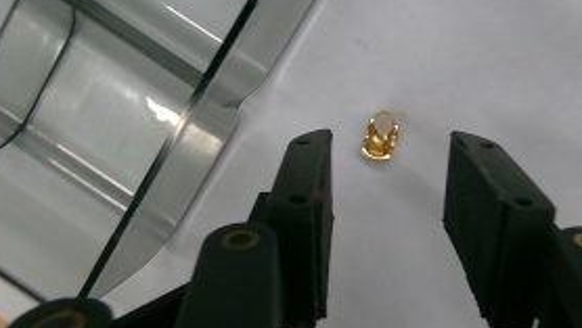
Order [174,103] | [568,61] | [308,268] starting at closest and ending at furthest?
[308,268], [568,61], [174,103]

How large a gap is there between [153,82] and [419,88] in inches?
3.27

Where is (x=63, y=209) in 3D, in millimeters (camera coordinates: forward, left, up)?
(163, 75, -15)

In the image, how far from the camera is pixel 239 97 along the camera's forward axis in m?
0.143

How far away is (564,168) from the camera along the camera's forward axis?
12.8cm

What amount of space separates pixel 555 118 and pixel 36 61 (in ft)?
0.537

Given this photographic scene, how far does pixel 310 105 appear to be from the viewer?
0.141 meters

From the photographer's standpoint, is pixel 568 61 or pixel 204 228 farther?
pixel 204 228

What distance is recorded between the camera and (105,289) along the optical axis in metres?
0.125

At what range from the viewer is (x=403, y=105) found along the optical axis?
13.5 cm

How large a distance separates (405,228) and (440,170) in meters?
0.022

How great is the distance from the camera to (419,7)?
130 millimetres

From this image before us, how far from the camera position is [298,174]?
0.083 metres

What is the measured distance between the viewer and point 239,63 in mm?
139

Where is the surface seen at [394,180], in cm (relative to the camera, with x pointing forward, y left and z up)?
(13.9, -3.2, -0.5)

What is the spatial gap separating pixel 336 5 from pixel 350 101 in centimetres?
2.9

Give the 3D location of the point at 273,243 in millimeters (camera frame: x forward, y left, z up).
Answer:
(70, 2, -12)

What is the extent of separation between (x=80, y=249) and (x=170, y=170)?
0.217 feet

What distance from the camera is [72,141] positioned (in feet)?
0.519

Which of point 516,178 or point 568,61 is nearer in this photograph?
point 516,178

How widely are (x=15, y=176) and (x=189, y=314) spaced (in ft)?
0.438

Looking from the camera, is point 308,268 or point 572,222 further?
point 572,222

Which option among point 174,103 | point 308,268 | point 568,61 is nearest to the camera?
point 308,268
